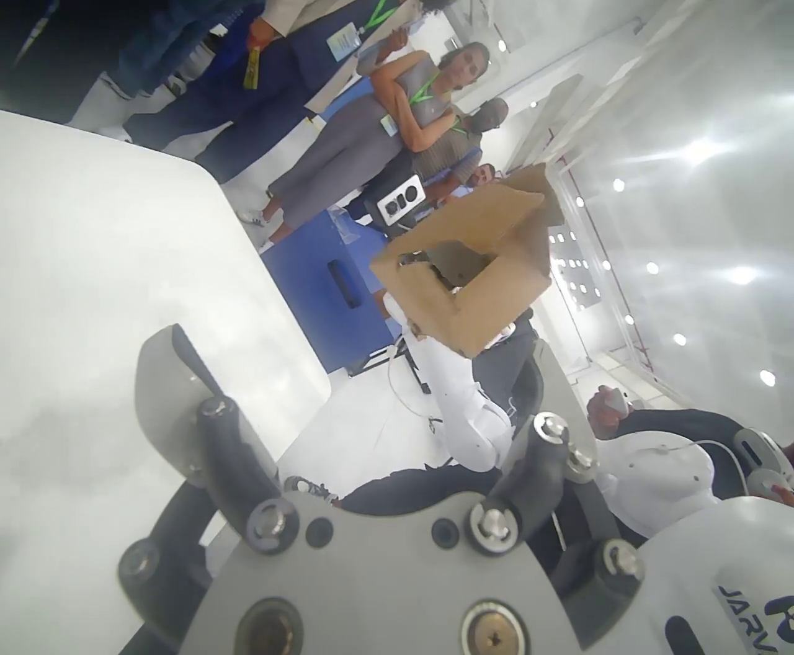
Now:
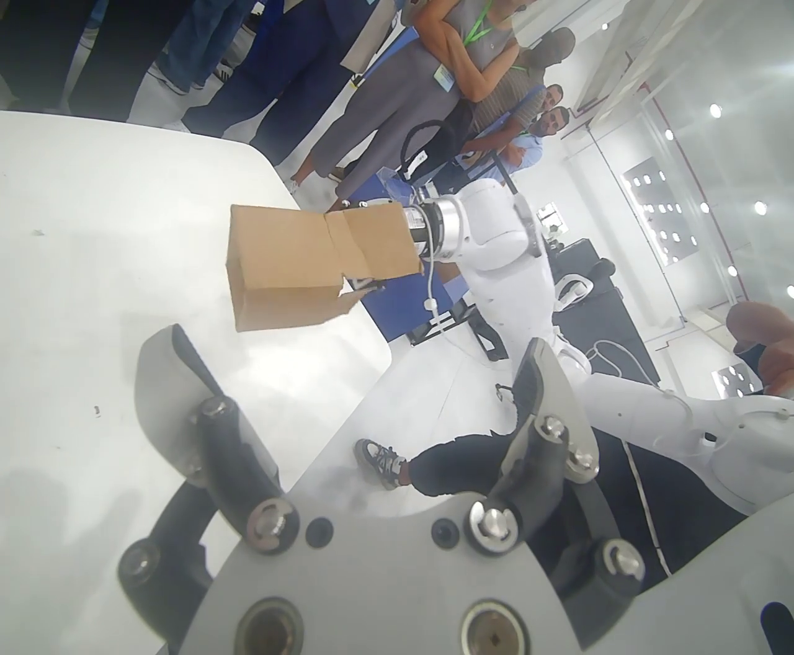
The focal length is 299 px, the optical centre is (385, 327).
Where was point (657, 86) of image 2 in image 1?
[572, 160]
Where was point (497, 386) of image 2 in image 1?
[430, 419]
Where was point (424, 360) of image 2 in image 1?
[360, 393]
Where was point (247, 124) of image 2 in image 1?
[195, 139]
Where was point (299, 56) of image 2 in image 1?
[259, 86]
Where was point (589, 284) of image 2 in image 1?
[512, 326]
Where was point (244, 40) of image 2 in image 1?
[202, 57]
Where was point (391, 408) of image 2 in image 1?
[325, 441]
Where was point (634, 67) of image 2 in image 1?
[555, 142]
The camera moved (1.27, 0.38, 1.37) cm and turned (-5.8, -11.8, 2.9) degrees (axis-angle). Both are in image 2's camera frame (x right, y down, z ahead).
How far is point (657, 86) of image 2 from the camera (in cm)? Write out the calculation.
Same point in image 1: (572, 160)
Lens distortion: too large to triangulate
Depth ≈ 454.5 cm
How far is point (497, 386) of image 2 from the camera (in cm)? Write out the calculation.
Same point in image 1: (430, 419)
Lens distortion: small
Without the rotation = (430, 419) rotated by (5.8, 11.8, -2.9) degrees = (498, 387)
Shift in x = 498 - 497 = 1 px, too small to triangulate
Depth ≈ 319.7 cm
